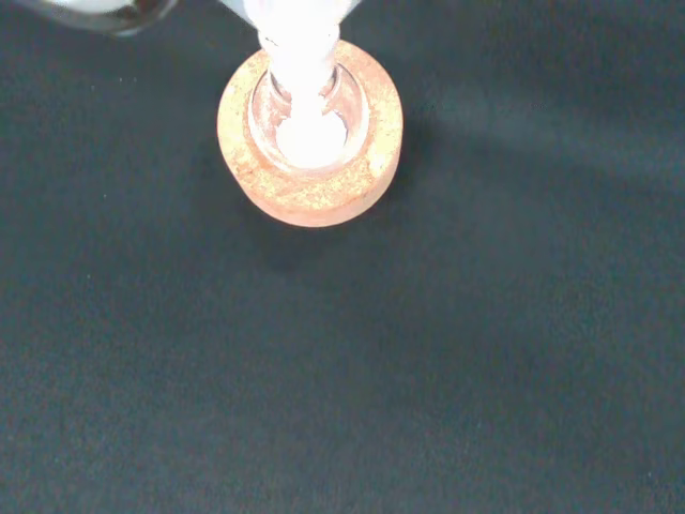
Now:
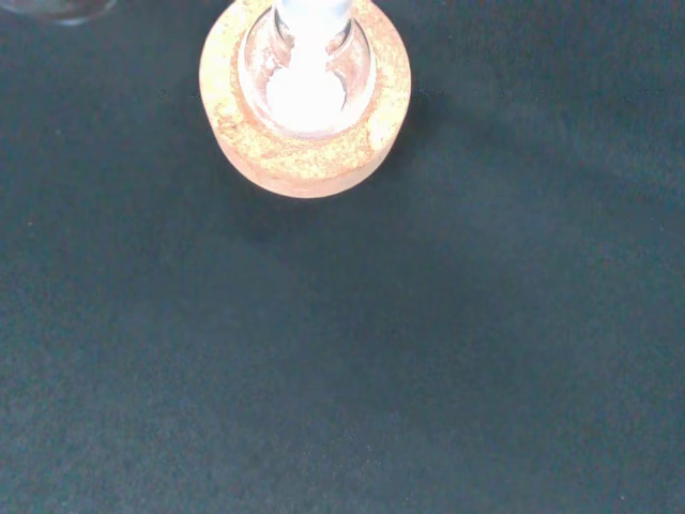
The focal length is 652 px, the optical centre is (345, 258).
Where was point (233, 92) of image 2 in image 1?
[247, 143]
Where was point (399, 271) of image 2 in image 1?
[414, 283]
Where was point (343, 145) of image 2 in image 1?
[347, 176]
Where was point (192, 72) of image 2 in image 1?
[213, 129]
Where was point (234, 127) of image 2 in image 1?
[251, 173]
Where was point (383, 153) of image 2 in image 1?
[386, 179]
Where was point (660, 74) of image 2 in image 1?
[642, 73]
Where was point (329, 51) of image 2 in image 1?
[324, 96]
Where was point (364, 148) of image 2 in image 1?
[366, 176]
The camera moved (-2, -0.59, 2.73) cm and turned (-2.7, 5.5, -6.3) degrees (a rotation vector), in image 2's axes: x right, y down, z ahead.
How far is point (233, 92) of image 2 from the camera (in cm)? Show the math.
Same point in image 1: (247, 143)
Lens distortion: small
Corrected for the turn = (247, 143) rotated by (2.7, -5.5, 6.3) degrees = (196, 95)
Disparity in x = 196 − 233 = -37 px
Pixels from centre = 196 − 345 = -149 px
Depth = (focal length × move right − pixels from centre × move ahead) ÷ disparity = (652 × (-2) − (-149) × 2.73) ÷ (-37) = (-1304 − (-406.77)) ÷ (-37) = -897.23 ÷ (-37) = 24.2 cm
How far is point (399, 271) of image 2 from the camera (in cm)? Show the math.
Same point in image 1: (414, 283)
Lens distortion: small
Corrected for the turn = (414, 283) rotated by (2.7, -5.5, 6.3) degrees = (350, 256)
Disparity in x = 350 − 399 = -49 px
Pixels from centre = 350 − 345 = 5 px
Depth = (focal length × move right − pixels from centre × move ahead) ÷ disparity = (652 × (-2) − 5 × 2.73) ÷ (-49) = (-1304 − 13.65) ÷ (-49) = -1317.65 ÷ (-49) = 26.9 cm
